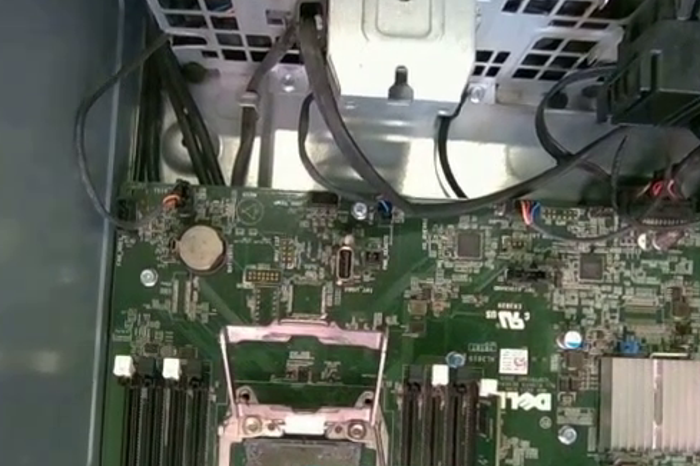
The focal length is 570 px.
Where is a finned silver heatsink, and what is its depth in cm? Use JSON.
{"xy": [653, 398], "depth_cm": 25.3}
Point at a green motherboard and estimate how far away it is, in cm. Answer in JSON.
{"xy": [484, 330], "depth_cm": 26.2}
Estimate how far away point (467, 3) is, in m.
0.185
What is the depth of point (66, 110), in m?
0.212
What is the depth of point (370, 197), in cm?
26.3
